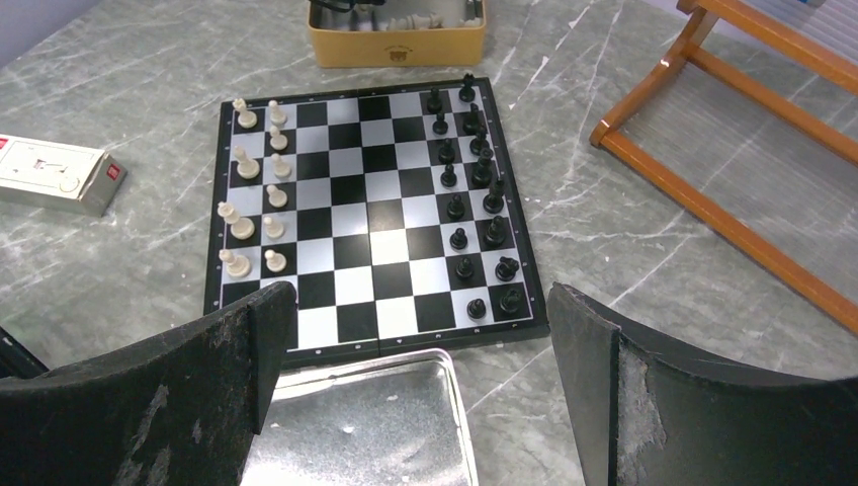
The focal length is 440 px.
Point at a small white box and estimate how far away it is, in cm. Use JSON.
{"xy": [58, 176], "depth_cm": 39.1}
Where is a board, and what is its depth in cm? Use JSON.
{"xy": [367, 250], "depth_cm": 38.5}
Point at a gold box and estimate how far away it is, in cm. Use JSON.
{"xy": [448, 46], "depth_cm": 47.3}
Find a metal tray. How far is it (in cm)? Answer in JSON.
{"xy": [364, 420], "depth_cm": 34.0}
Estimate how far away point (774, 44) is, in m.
0.31
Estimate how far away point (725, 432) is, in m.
0.06
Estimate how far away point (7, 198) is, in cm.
41.3
